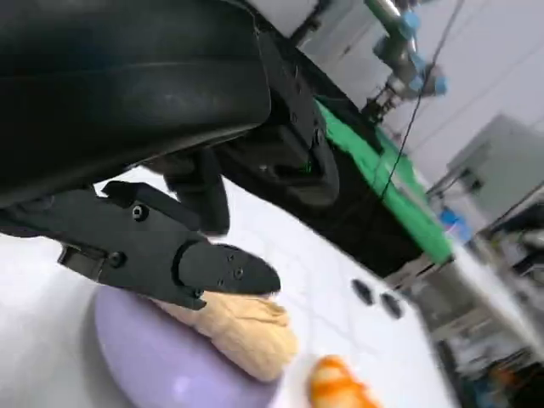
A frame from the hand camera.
Tell me the distance between the camera and pixel (508,87). Tell me briefly. About 1622 mm from the camera.
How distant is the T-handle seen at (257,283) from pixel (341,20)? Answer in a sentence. I can't find the T-handle in this picture.
distance pixel (501,355) and pixel (433,119)
Answer in a sentence. My estimate is 1318 mm.
